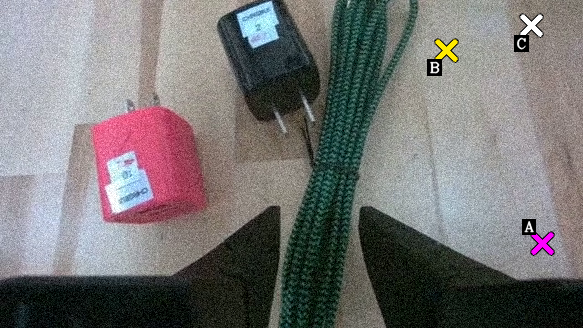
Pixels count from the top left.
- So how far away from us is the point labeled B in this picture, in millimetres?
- 141 millimeters.
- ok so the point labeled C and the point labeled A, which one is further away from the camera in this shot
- The point labeled C.
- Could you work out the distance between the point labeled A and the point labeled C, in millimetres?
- 101 millimeters.
